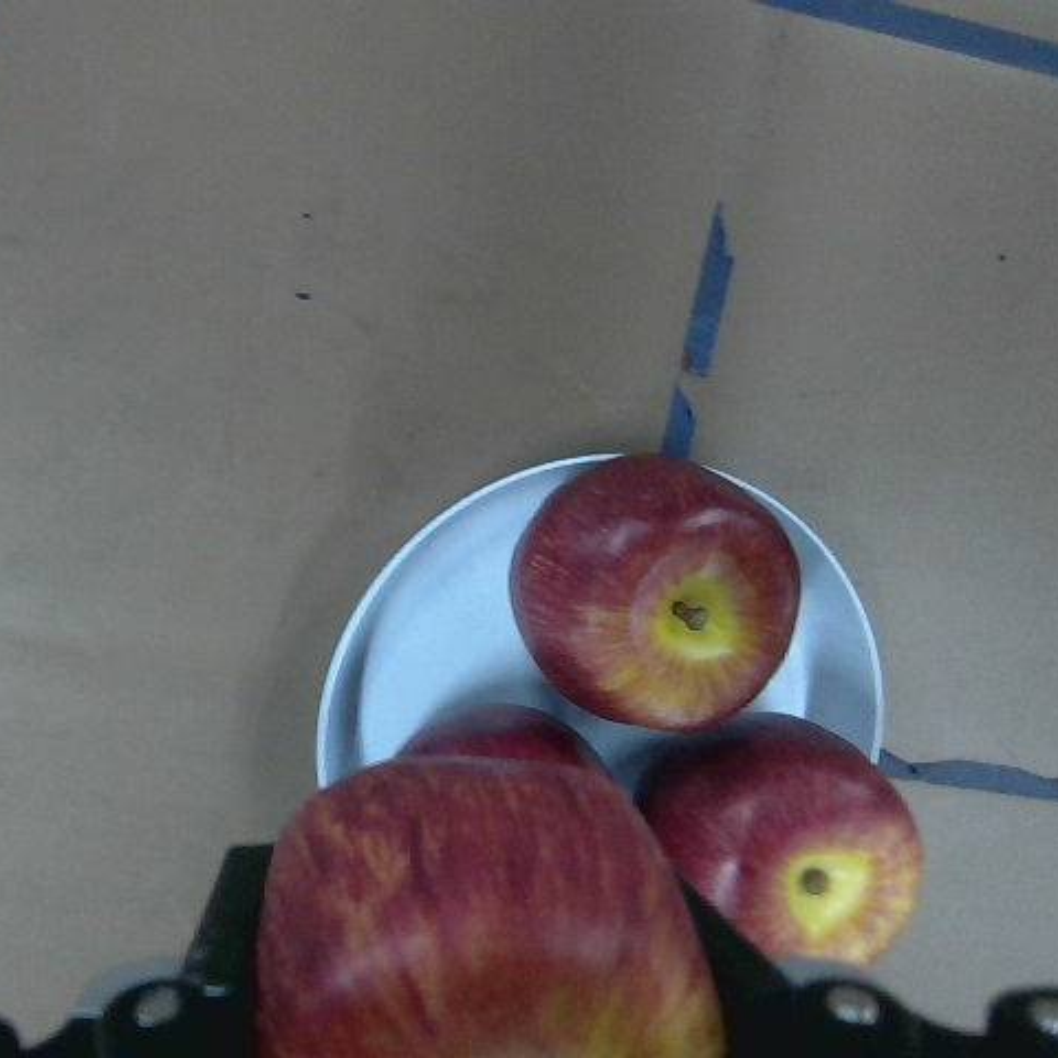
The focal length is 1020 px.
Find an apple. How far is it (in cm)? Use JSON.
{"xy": [488, 929], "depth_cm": 11.2}
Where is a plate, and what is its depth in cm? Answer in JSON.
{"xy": [422, 640], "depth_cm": 32.9}
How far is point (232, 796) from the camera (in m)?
0.34
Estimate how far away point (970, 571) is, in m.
0.35
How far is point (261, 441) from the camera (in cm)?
32.0
